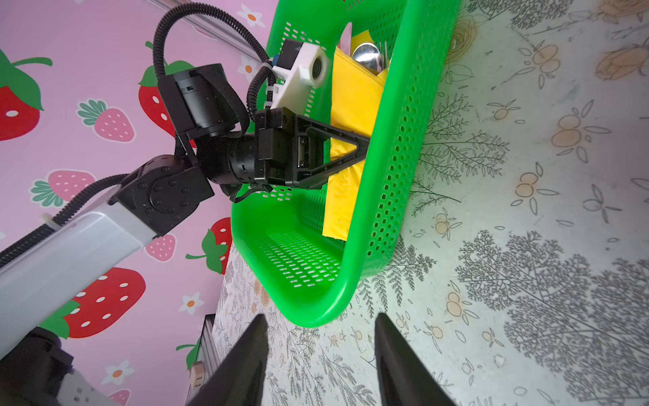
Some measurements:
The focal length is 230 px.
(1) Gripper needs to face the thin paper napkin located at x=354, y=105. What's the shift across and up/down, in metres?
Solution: 0.035 metres to the right, 0.063 metres up
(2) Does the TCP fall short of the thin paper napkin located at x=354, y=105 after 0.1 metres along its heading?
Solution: Yes
